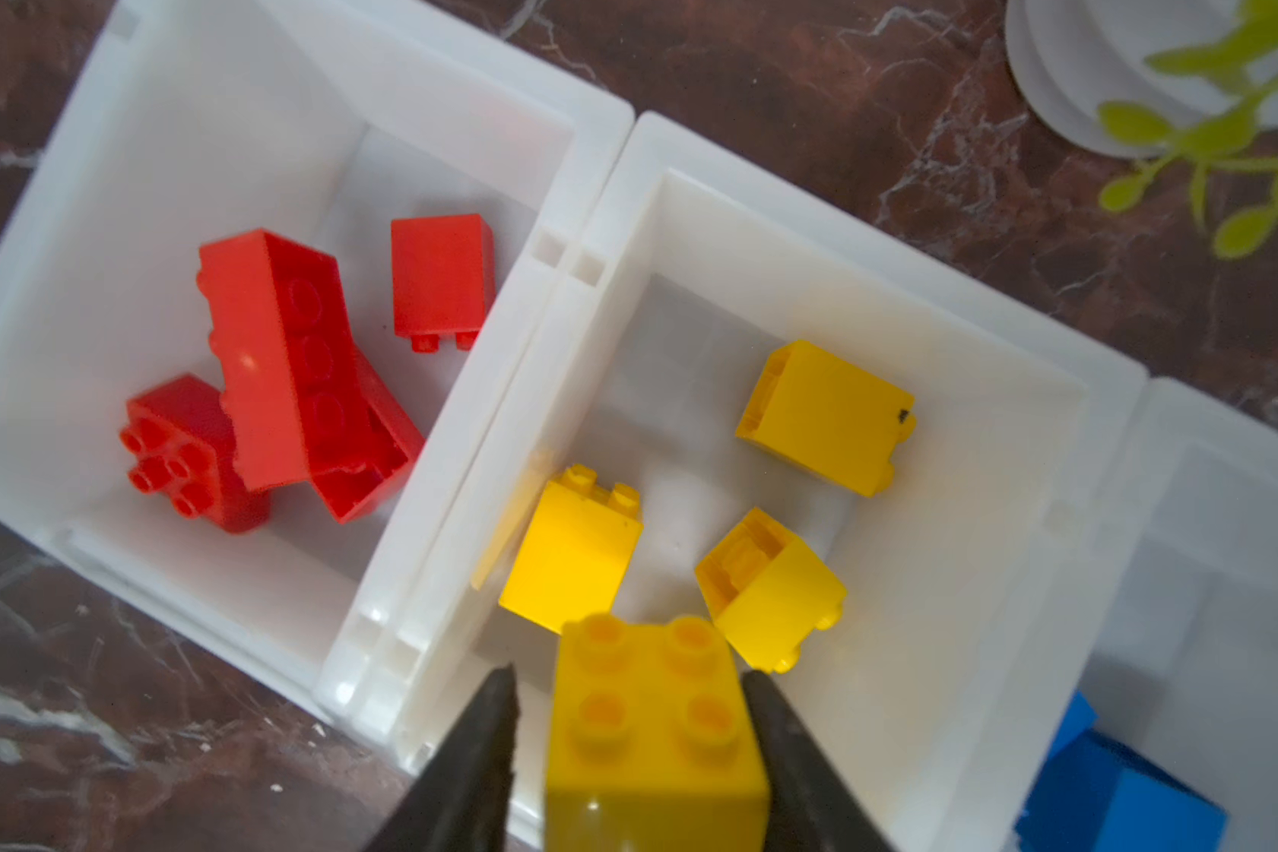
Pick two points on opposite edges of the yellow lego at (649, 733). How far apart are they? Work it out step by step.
Real size ≈ 2.9 cm
Opposite edges: (550, 733), (753, 733)
Size in pixels = 753 - 550 = 203 px
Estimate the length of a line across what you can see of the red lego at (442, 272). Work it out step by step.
Real size ≈ 3.8 cm
Opposite edges: (442, 216), (444, 334)
Size in pixels = √((444 - 442)² + (334 - 216)²) = 118 px
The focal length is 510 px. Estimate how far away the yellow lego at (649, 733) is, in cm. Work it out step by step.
Depth = focal length · real size / size in pixels = 510 · 2.9 / 203 = 7.3 cm
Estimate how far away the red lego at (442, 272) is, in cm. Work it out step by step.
Depth = focal length · real size / size in pixels = 510 · 3.8 / 118 = 16.4 cm
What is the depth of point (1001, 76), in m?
0.19
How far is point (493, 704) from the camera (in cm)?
8.2
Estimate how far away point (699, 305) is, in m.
0.19
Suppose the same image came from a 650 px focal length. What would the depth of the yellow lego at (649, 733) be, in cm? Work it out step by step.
Depth = focal length · real size / size in pixels = 650 · 2.9 / 203 = 9.3 cm
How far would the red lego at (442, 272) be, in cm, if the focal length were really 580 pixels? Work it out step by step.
Depth = focal length · real size / size in pixels = 580 · 3.8 / 118 = 18.7 cm
